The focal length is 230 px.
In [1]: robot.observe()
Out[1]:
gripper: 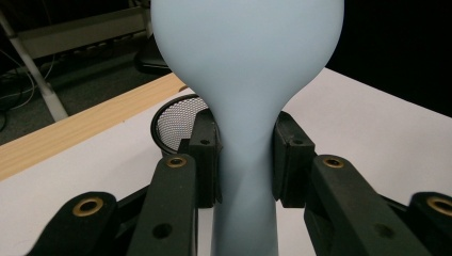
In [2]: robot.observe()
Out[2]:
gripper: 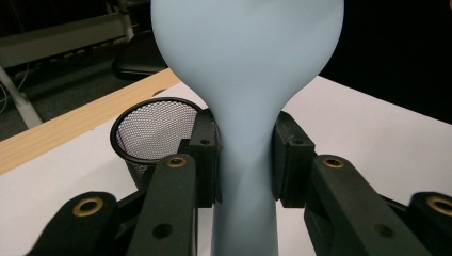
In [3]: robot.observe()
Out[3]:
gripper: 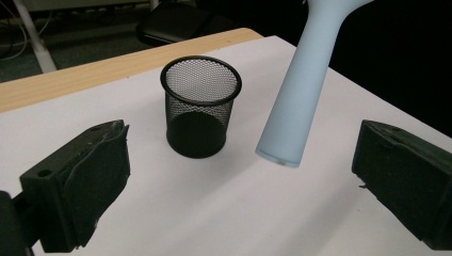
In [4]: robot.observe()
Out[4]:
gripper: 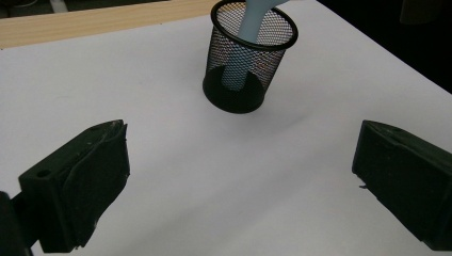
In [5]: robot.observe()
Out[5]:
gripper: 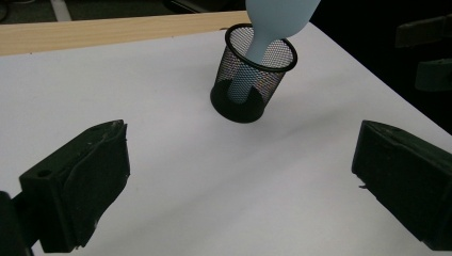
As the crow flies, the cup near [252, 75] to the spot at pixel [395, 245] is 27 cm.
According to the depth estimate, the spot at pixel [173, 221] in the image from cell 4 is 20 cm from the camera.
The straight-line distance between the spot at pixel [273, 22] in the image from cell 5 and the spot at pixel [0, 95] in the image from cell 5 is 30 cm.
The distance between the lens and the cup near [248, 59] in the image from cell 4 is 22 cm.
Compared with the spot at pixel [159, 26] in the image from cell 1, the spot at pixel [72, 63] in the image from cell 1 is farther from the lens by 164 cm.
